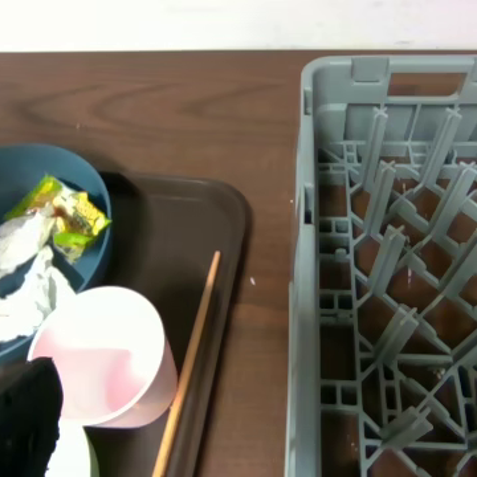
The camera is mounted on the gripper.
If you stood opposite the camera facing the lens, which side is the wooden chopstick at [164, 452] on, right or left?

right

Would a rule saying the gripper must be to the right of the wooden chopstick at [164, 452], in the camera's view, be satisfied?

yes

